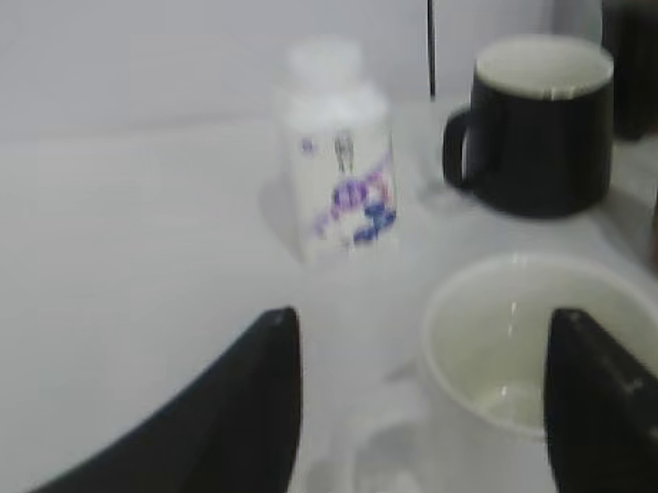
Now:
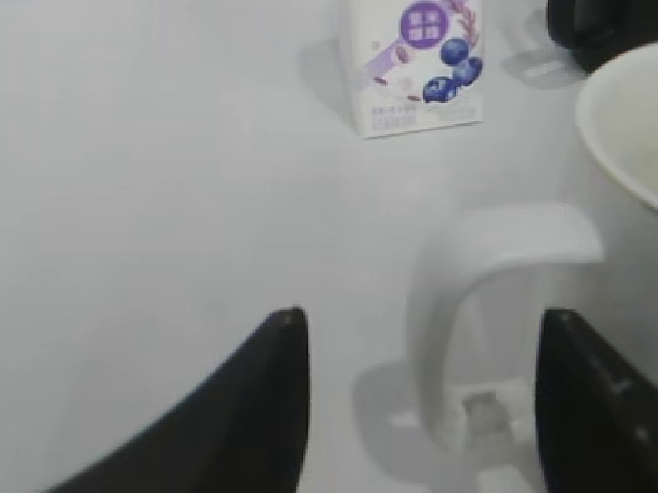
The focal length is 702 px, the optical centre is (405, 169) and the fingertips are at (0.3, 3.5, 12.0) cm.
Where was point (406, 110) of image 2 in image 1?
[341, 249]
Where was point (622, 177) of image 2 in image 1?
[437, 374]
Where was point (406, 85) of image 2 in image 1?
[340, 235]
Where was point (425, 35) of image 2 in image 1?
[351, 199]
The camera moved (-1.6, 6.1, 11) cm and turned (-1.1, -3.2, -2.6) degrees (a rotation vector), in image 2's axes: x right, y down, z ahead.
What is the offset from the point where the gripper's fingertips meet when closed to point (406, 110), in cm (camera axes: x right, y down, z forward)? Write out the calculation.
Same point in image 1: (341, 249)
Lens distortion: small
With the camera's turn undone = (341, 249) rotated by (1.1, 3.2, 2.6) degrees = (377, 233)
Disparity in y = 233 − 110 = 123 px
Pixels from centre = 233 − 169 = 64 px
Depth = (focal length × move down − pixels from centre × move ahead) / disparity = (702 × 6.1 − 64 × 11) / 123 = (4282.2 − 704) / 123 = 3578.2 / 123 = 29.1 cm
Right of the camera = (x − centre x) × depth / focal length = (406 − 405) × 29.1 / 702 = 0.0 cm
Down from the camera = (y − centre y) × depth / focal length = (110 − 169) × 29.1 / 702 = -2.4 cm
From the fingertips = (right, down, depth) − fingertips = (0.0, -2.4, 29.1) − (0.3, 3.5, 12.0) = (-0.3, -5.9, 17.1) cm
Between the fingers? no
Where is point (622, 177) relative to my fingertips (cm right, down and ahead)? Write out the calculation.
Same point in image 1: (437, 374)
Lens distortion: small
With the camera's turn undone = (437, 374) rotated by (1.1, 3.2, 2.6) degrees = (467, 362)
Disparity in y = 362 − 177 = 185 px
Pixels from centre = 362 − 169 = 193 px
Depth = (focal length × move down − pixels from centre × move ahead) / disparity = (702 × 6.1 − 193 × 11) / 185 = (4282.2 − 2123) / 185 = 2159.2 / 185 = 11.7 cm
Right of the camera = (x − centre x) × depth / focal length = (622 − 405) × 11.7 / 702 = 3.6 cm
Down from the camera = (y − centre y) × depth / focal length = (177 − 169) × 11.7 / 702 = 0.1 cm
From the fingertips = (right, down, depth) − fingertips = (3.6, 0.1, 11.7) − (0.3, 3.5, 12.0) = (3.3, -3.4, -0.3) cm
Between the fingers? no
